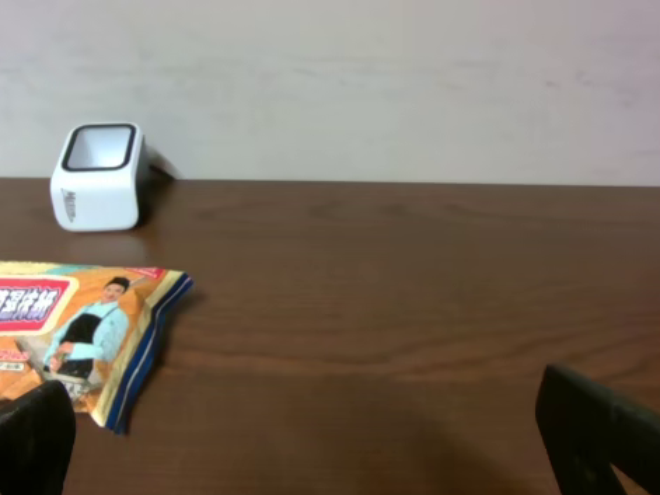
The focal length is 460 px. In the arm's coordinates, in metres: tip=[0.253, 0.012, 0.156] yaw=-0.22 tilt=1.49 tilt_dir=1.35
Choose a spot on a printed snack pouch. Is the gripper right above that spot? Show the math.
Printed snack pouch: pixel (27, 328)
Going straight down, the gripper lands: below the image
Error right in the image ≈ -0.180 m
Error up in the image ≈ 0.169 m
Image right, in the arm's axes = (cos(yaw), sin(yaw)) = (cos(-0.22), sin(-0.22)) = (0.976, -0.218)
Image up, in the arm's axes = (-sin(yaw), cos(yaw)) = (0.218, 0.976)
Move = error right · image right + error up · image up = -0.180 · (0.976, -0.218) + 0.169 · (0.218, 0.976) = (-0.139, 0.204) m
Goal = tip + move = (0.253, 0.012) + (-0.139, 0.204) = (0.114, 0.216) m
Distance to move = √((-0.139)² + 0.204²) = 0.247 m
Lined up (within 0.02 m)? 0.247 ≥ 0.02, so no
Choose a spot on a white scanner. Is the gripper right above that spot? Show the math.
White scanner: pixel (97, 174)
Going straight down, the gripper lands: below the image
Error right in the image ≈ -0.209 m
Error up in the image ≈ 0.379 m
Image right, in the arm's axes = (cos(yaw), sin(yaw)) = (cos(-0.22), sin(-0.22)) = (0.976, -0.218)
Image up, in the arm's axes = (-sin(yaw), cos(yaw)) = (0.218, 0.976)
Move = error right · image right + error up · image up = -0.209 · (0.976, -0.218) + 0.379 · (0.218, 0.976) = (-0.121, 0.415) m
Goal = tip + move = (0.253, 0.012) + (-0.121, 0.415) = (0.132, 0.427) m
Distance to move = √((-0.121)² + 0.415²) = 0.432 m
Lined up (within 0.02 m)? 0.432 ≥ 0.02, so no
